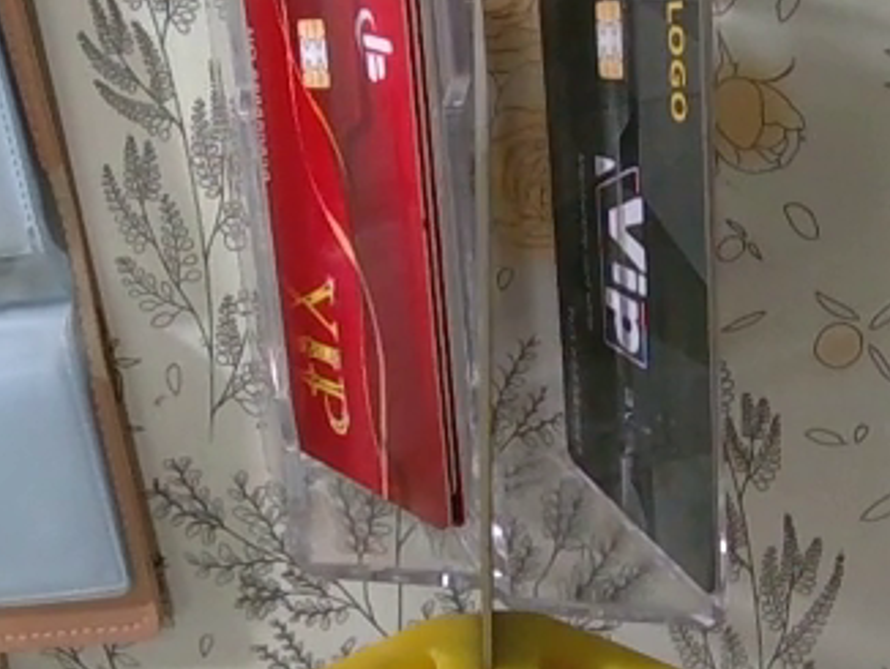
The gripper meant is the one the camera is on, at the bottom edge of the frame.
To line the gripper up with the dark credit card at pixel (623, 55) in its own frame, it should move 2.0 centimeters right and 3.5 centimeters up.
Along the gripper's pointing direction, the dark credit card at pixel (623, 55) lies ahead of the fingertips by 7.6 centimeters.
